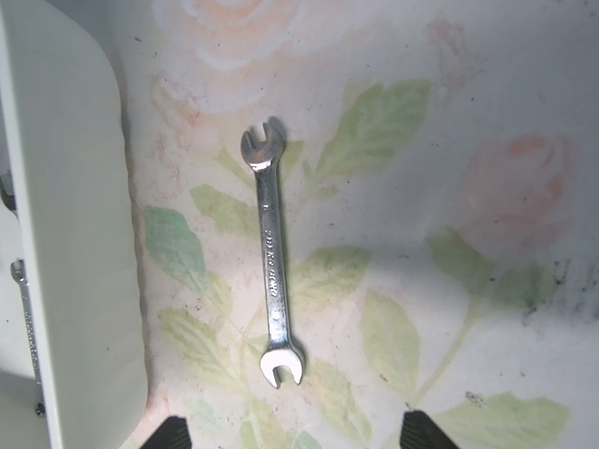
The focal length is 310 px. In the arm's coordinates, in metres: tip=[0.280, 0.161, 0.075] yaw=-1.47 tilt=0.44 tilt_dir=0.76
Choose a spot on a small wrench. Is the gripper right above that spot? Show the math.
Small wrench: at (259, 152)
Going straight down, the gripper lands at: (321, 336)
Gap right in the image ≈ -0.031 m
Gap up in the image ≈ 0.085 m
Image right, in the arm's axes = (cos(yaw), sin(yaw)) = (cos(-1.47), sin(-1.47)) = (0.101, -0.995)
Image up, in the arm's axes = (-sin(yaw), cos(yaw)) = (0.995, 0.101)
Move = gap right × image right + gap up × image up = -0.031 × (0.101, -0.995) + 0.085 × (0.995, 0.101) = (0.081, 0.039) m
Goal = tip + move = (0.280, 0.161) + (0.081, 0.039) = (0.361, 0.200) m
Distance to move = √(0.081² + 0.039²) = 0.090 m
Lined up (within 0.02 m)? 0.090 ≥ 0.02, so no
